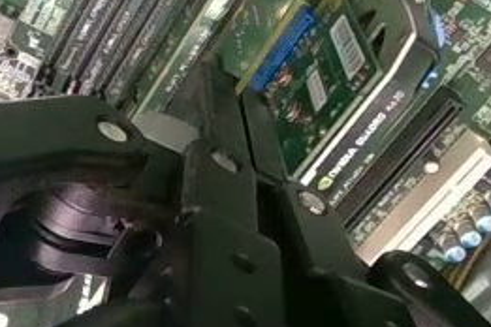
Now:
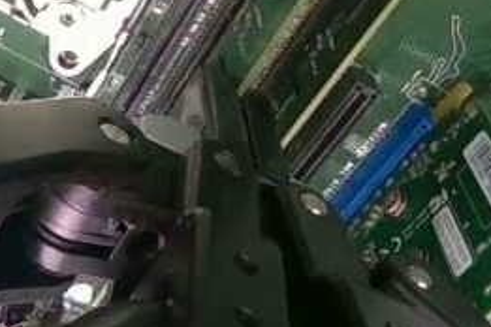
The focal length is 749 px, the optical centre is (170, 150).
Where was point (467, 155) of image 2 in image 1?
[331, 32]
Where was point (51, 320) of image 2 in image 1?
hidden
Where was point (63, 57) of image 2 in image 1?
out of view
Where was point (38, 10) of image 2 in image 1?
out of view
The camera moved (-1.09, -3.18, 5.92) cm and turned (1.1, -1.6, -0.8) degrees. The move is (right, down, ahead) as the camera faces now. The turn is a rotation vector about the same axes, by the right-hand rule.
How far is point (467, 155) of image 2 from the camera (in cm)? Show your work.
In image 1: (331, 32)
Lens distortion: small
Without the rotation = (331, 32) rotated by (-1.1, 1.6, 0.8) degrees = (354, 48)
Disparity in x = 354 − 467 = -113 px
Pixels from centre = 354 − 170 = 184 px
Depth = (focal length × move right − pixels from centre × move ahead) ÷ disparity = (749 × (-1.09) − 184 × 5.92) ÷ (-113) = (-816.41 − 1089.28) ÷ (-113) = -1905.69 ÷ (-113) = 16.9 cm
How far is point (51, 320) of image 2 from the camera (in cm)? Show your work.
In image 1: hidden, so can't triangulate
Depth by eye ≈ 24.5 cm
